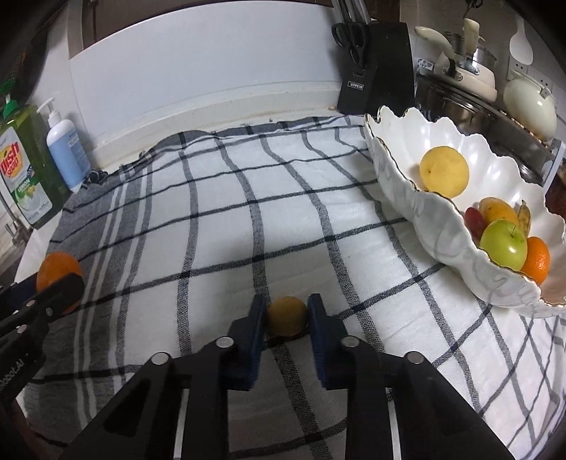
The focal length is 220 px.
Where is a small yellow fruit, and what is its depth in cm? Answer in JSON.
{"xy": [287, 316], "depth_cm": 11.0}
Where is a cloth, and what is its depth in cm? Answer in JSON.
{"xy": [248, 219], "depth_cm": 18.0}
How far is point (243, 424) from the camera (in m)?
0.084
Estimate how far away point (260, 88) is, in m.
0.337
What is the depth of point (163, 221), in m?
0.182
